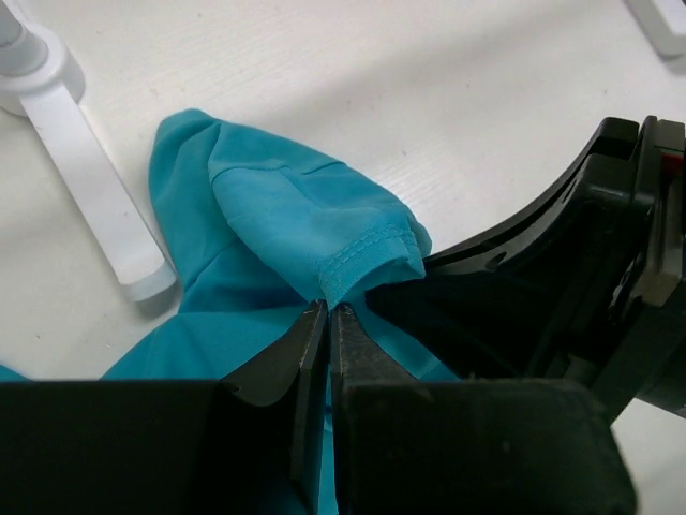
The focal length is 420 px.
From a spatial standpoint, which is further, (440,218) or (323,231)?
(440,218)

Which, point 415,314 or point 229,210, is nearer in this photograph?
point 415,314

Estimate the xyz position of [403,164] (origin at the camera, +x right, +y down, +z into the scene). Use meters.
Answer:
(0.043, -0.074, 0.314)

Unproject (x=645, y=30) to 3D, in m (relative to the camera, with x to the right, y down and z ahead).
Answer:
(0.273, -0.212, 0.379)

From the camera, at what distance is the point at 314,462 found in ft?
0.33

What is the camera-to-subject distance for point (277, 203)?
0.21m

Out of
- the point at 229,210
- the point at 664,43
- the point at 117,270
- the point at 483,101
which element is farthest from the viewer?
the point at 664,43

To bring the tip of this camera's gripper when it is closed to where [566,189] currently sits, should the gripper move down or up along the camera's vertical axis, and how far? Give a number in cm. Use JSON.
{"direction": "up", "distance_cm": 3.9}

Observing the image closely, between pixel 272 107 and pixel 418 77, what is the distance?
12.1 cm

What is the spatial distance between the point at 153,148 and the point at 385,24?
0.21 meters

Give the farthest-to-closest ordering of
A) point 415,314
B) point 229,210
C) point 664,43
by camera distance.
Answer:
point 664,43 → point 229,210 → point 415,314

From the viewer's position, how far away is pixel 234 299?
0.25 metres

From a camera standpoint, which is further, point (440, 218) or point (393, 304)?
point (440, 218)

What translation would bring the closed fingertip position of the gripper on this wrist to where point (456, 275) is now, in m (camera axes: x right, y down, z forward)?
(0.046, -0.012, 0.004)

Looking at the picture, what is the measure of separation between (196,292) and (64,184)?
12.7 centimetres

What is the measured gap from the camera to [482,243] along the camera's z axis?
0.533 ft

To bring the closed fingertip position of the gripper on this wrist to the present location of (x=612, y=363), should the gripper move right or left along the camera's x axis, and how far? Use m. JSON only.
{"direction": "right", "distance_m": 0.077}

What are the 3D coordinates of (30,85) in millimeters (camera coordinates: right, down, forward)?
(-201, -114, 265)

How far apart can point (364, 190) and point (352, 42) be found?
16.8 cm

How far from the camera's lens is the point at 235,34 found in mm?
327

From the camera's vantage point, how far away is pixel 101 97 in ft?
0.98

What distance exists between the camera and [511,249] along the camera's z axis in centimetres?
13.9

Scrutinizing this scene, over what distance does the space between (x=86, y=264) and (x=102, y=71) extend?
0.15 m

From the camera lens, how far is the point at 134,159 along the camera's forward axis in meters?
0.29

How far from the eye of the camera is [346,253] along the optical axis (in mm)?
161

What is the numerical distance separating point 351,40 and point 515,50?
14.2 centimetres

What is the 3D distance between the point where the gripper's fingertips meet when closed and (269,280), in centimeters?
10.9
